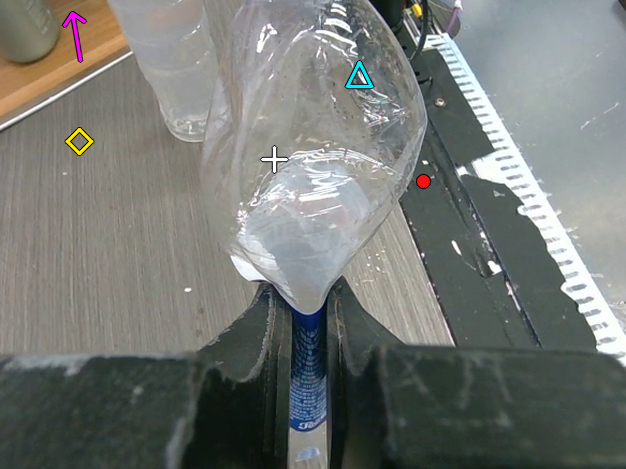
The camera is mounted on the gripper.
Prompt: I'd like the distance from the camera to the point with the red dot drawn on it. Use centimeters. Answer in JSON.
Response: {"estimate_cm": 38.1}

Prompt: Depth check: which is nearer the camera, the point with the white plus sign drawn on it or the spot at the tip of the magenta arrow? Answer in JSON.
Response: {"estimate": "point with the white plus sign drawn on it"}

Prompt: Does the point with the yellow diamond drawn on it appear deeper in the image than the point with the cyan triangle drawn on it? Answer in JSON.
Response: {"estimate": true}

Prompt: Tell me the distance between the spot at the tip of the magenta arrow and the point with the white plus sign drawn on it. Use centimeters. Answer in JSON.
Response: {"estimate_cm": 51.3}

